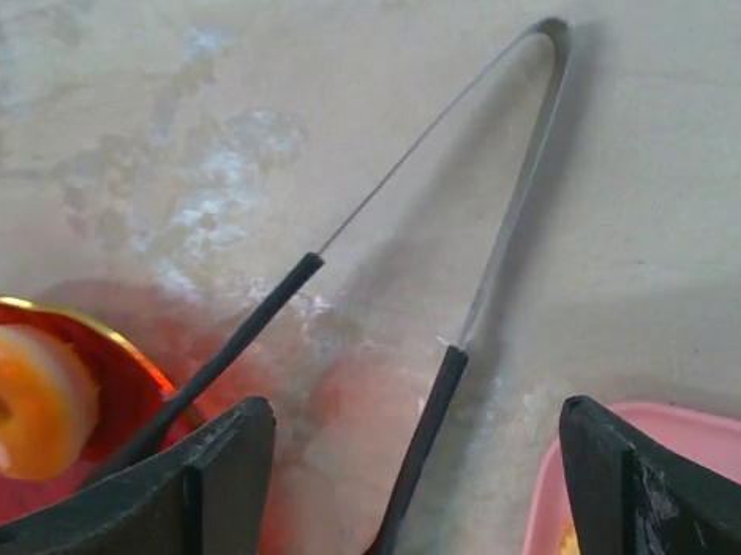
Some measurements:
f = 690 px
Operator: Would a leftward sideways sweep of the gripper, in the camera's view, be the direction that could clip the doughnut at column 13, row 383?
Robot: Yes
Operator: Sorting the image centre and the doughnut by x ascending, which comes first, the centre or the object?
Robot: The object
